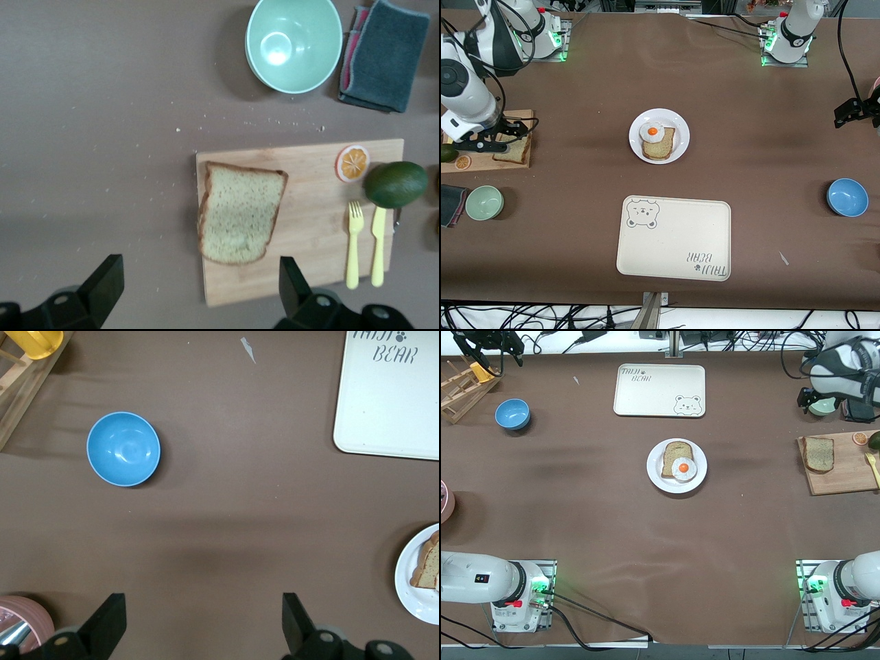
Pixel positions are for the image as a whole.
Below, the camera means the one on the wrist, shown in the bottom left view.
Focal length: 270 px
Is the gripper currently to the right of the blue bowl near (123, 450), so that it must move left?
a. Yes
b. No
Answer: a
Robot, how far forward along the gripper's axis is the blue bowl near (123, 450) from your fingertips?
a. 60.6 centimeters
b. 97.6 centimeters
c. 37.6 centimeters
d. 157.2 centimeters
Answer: c
